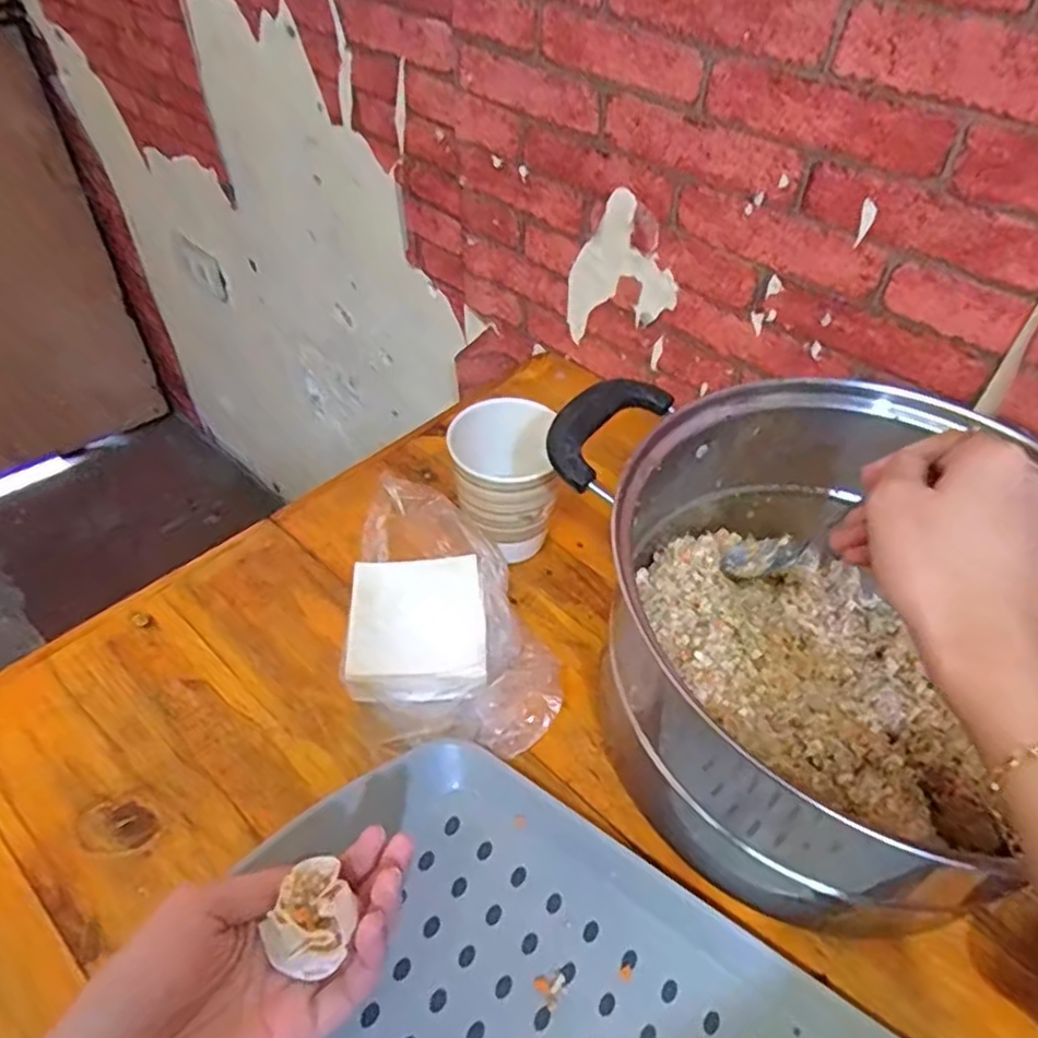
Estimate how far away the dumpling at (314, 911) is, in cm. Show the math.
Endpoints: (310, 857), (309, 982)
Real span ~ 4.9 cm
Span in pixels = sqrt((310 - 309)**2 + (982 - 857)**2) = 125 px
Focal length ~ 720 px
Distance = focal length * real span / span in pixels = 720 * 4.9 / 125 = 28.2 cm
